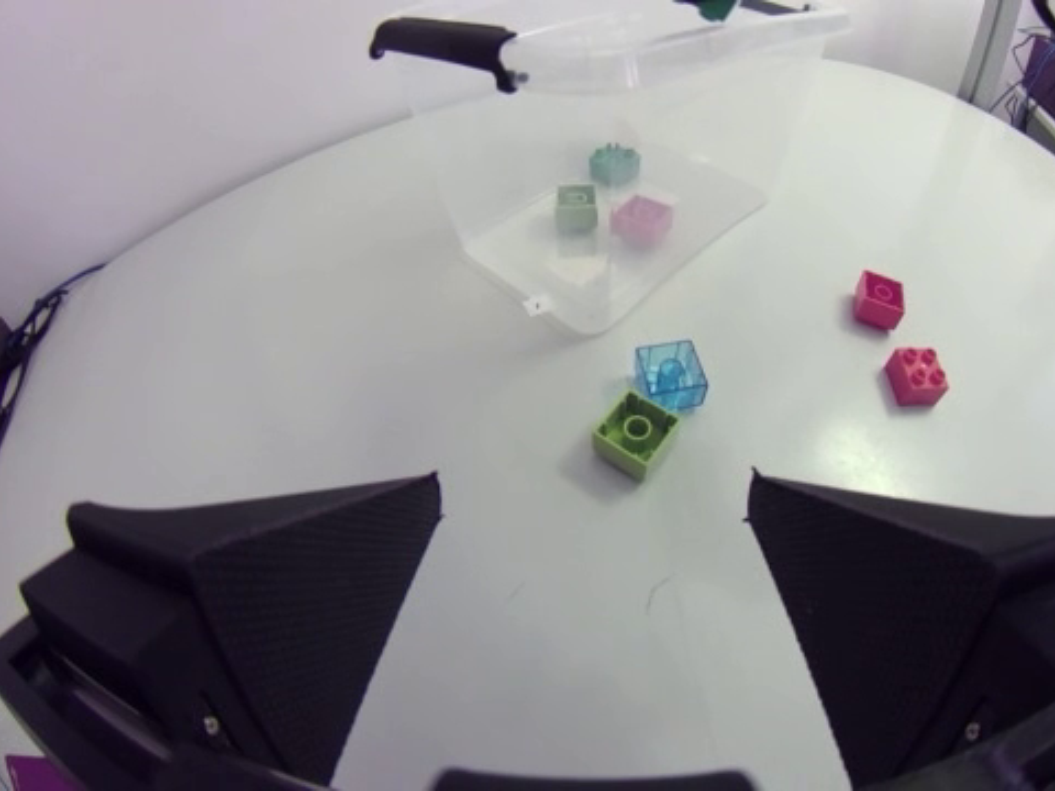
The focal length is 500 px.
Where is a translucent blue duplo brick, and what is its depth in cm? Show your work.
Pixel: (669, 374)
Opposite edges: (638, 381), (704, 372)
Size in pixels = √((704 - 638)² + (381 - 372)²) = 67 px
Real size ≈ 3.6 cm
Distance from the camera = focal length · real size / size in pixels = 500 · 3.6 / 67 = 26.9 cm
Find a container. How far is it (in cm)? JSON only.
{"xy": [636, 128], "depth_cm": 19.4}
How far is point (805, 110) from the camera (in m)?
0.527
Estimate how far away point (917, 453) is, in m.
0.245
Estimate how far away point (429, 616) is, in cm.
20.0
